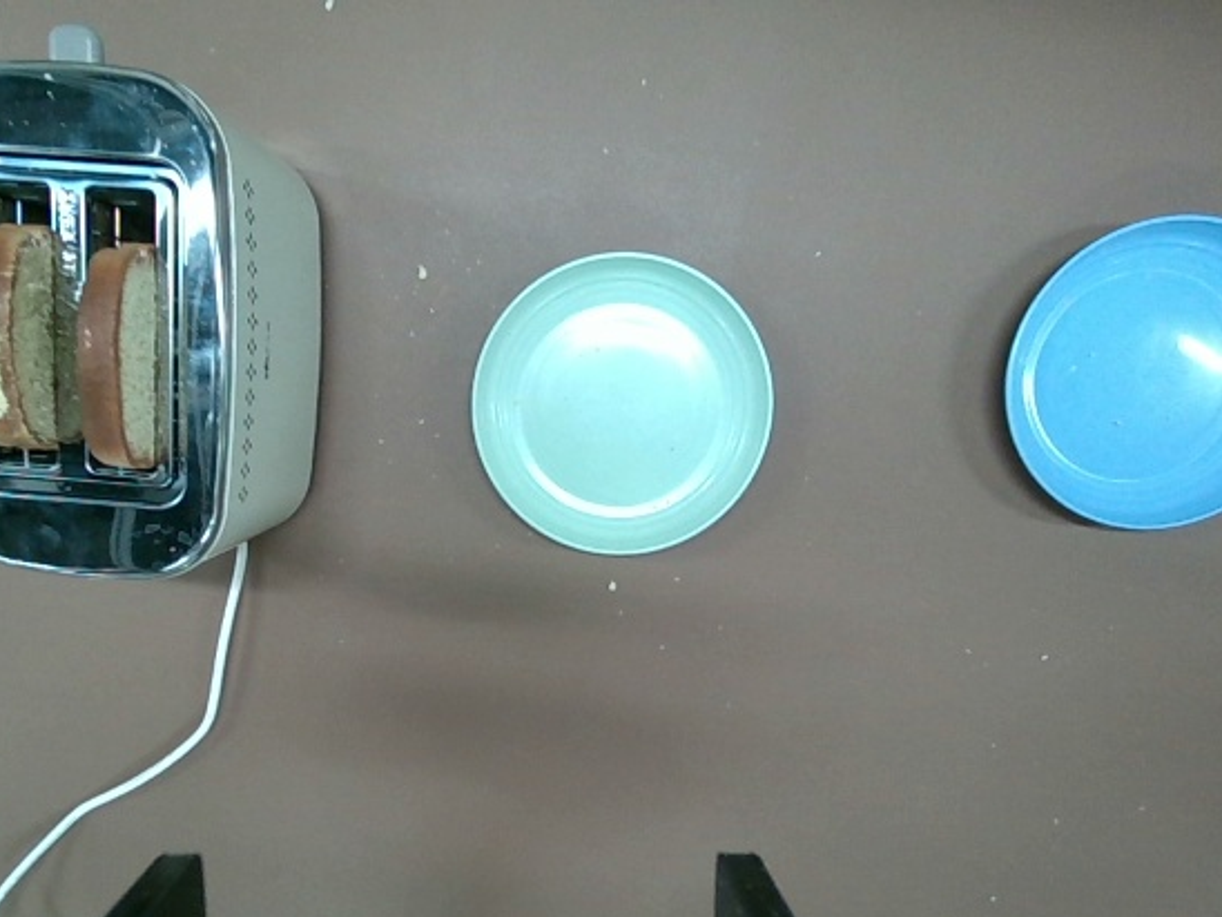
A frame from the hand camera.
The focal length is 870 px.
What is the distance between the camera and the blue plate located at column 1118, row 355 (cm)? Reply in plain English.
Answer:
The distance between the lens and the blue plate located at column 1118, row 355 is 56.4 centimeters.
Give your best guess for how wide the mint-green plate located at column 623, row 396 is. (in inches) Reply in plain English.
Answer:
The real width of the mint-green plate located at column 623, row 396 is roughly 7.8 inches.
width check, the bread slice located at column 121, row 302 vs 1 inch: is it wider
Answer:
Yes
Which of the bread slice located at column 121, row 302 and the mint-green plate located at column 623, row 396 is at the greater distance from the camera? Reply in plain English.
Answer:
Between the bread slice located at column 121, row 302 and the mint-green plate located at column 623, row 396, the one lying at greater depth is the mint-green plate.
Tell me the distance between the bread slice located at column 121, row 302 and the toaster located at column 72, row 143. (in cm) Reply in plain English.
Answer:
In the real scene, the bread slice located at column 121, row 302 and the toaster located at column 72, row 143 are separated by 8.9 centimeters, point to point.
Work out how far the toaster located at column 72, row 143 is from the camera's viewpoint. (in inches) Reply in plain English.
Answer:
Seen from the camera, the toaster located at column 72, row 143 lies at a depth of 15.9 inches.
